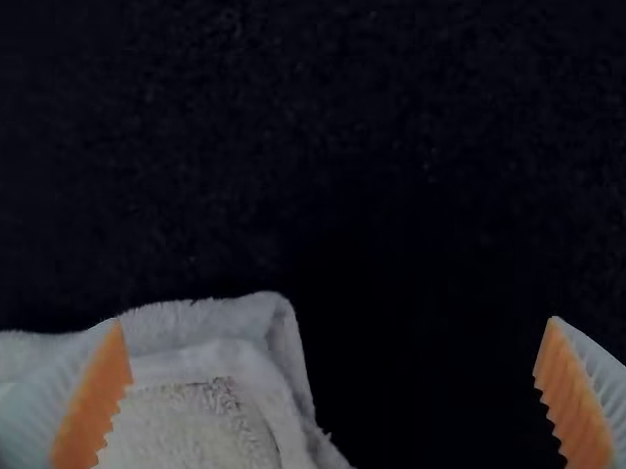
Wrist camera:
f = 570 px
How long would a straight line from the point at (427,49) to the point at (164,126) be? Measure in mm.
=> 84 millimeters
Distance from the point at (73,40) to the point at (338,158)? Measure in mm.
=> 105 millimeters
Give me the range from the camera to the point at (73,40). Measure in mm.
=> 173 millimeters
Let me check the distance from the point at (610,14) to the point at (363,130). Measure in mm.
=> 92 millimeters
What is the distance between the camera and the point at (52,167)? Measure in mm.
=> 180 millimeters
Quick one: depth of the point at (338,158)? Measure in mm.
=> 164 millimeters
Determine whether the point at (164,126) is located at a distance greater than 400 millimeters from the camera.
=> No
